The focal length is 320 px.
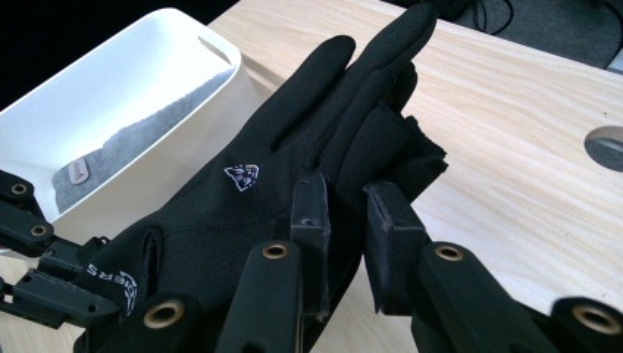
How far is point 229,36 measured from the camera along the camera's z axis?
501 millimetres

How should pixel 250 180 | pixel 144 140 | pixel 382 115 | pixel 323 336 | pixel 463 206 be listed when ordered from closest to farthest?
pixel 382 115 → pixel 250 180 → pixel 323 336 → pixel 463 206 → pixel 144 140

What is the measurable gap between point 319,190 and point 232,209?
0.134 ft

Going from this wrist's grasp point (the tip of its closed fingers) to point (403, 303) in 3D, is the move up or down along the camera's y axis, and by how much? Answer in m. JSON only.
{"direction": "down", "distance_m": 0.024}

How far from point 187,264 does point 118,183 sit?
0.200m

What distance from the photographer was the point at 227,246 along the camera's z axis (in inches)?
4.32

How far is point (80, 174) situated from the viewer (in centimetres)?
31.1

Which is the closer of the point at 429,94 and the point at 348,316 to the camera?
the point at 348,316

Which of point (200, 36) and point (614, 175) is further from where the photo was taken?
point (200, 36)

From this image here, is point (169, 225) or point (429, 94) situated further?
point (429, 94)

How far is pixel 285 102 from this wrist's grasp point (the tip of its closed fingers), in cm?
4.3

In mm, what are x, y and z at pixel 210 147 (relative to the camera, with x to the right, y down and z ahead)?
(-102, -29, 325)

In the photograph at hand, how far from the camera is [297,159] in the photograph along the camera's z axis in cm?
11.6

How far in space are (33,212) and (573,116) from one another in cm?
41.5

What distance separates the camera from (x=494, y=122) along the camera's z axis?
316mm

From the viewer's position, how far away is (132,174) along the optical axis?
0.898 ft

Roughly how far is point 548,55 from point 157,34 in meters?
0.460

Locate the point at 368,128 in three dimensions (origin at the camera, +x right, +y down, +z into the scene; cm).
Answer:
(1.7, -1.4, 9.6)

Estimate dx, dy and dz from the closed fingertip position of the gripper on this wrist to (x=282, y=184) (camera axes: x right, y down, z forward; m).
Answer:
(-0.019, -0.004, 0.004)

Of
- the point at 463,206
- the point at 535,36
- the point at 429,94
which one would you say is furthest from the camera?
the point at 535,36

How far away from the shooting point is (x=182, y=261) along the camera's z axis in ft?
0.364

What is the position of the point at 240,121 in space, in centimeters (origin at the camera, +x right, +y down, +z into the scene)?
(-7.4, -5.7, 33.3)

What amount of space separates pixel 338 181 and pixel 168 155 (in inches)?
9.30

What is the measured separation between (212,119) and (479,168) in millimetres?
255

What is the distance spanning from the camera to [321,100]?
12.5 cm

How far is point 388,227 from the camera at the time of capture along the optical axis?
73mm

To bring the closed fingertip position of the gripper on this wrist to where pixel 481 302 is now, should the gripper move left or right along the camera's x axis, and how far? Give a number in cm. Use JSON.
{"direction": "right", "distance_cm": 2.0}
